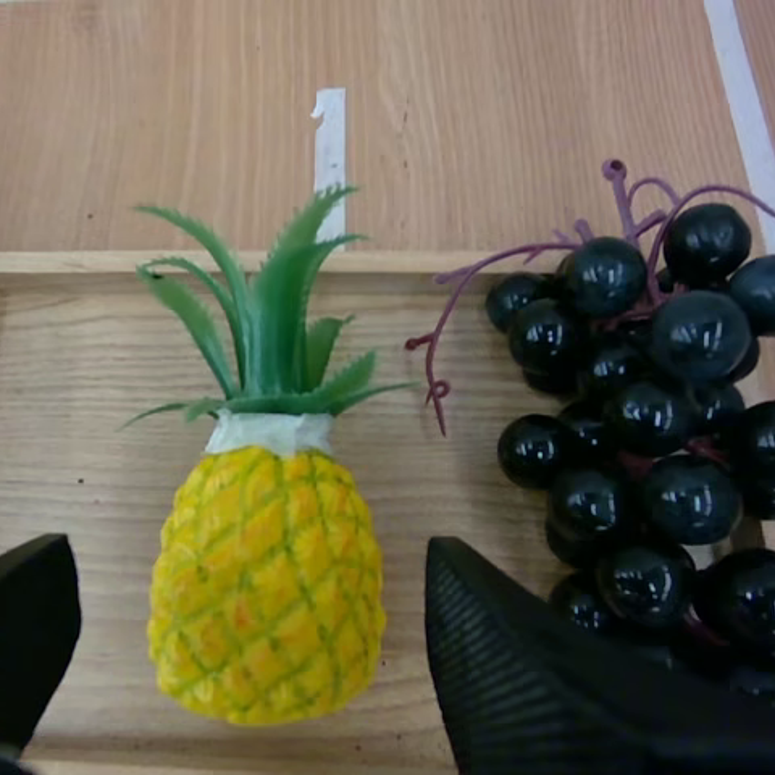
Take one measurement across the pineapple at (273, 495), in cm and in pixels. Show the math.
Actual size ≈ 10.3 cm
Edges: (260, 271), (287, 723)
Size in the image = √((287 - 260)² + (723 - 271)²) = 453 px
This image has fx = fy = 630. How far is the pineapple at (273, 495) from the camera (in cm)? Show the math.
Depth = focal length × actual size / size in the image = 630 × 10.3 / 453 = 14.3 cm
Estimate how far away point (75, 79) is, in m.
0.268
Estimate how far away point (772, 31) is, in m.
0.253
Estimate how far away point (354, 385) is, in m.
0.152
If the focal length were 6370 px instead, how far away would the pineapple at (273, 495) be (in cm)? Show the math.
Depth = focal length × actual size / size in the image = 6370 × 10.3 / 453 = 144.8 cm
